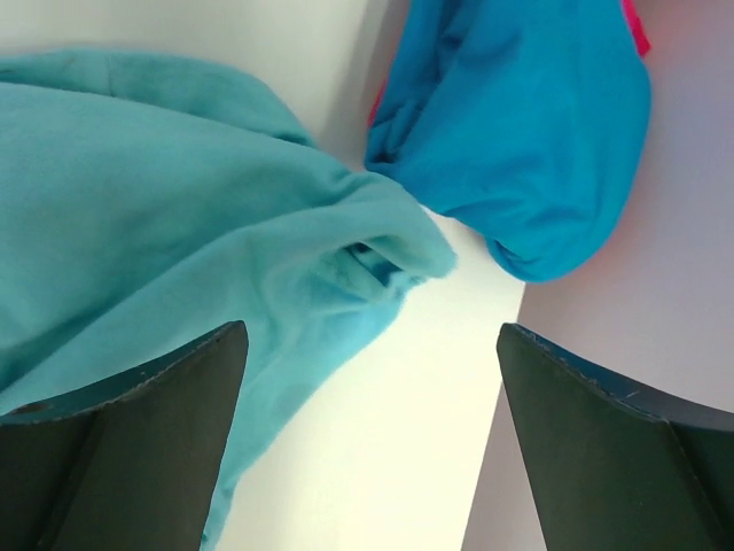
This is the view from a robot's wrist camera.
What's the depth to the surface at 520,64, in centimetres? 17.4 cm
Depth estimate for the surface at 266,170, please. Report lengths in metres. 0.158 m
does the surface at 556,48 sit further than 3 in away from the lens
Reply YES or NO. YES
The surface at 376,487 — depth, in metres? 0.307 m
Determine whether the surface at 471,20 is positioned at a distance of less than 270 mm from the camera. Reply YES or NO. YES
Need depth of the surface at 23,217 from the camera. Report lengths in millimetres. 126 mm
